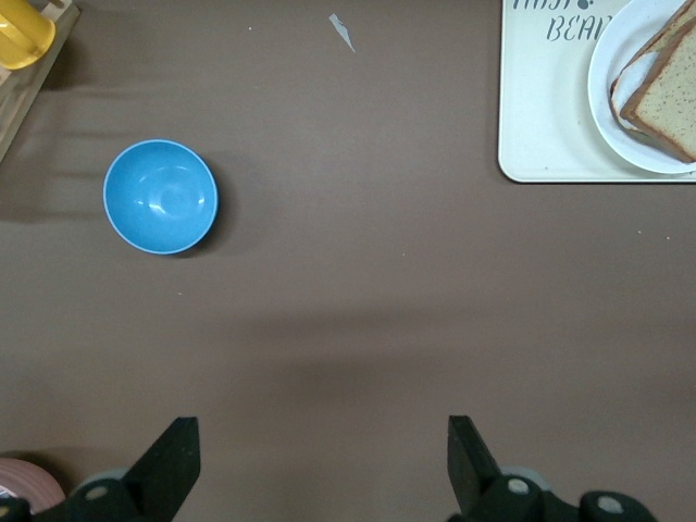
### Using depth, how far is point (247, 141) from point (115, 347)? Reply in plain English.
Straight line: 330 millimetres.

### Find the depth of point (462, 394). Reply in plain English.
Depth: 581 millimetres.

### Estimate how far point (596, 505) lies from point (437, 273) in the physical scene. Reply in plain English.
I'd say 474 millimetres.

### How far from the camera would you say point (569, 338) is? Reply in plain English.
It's 570 millimetres away.

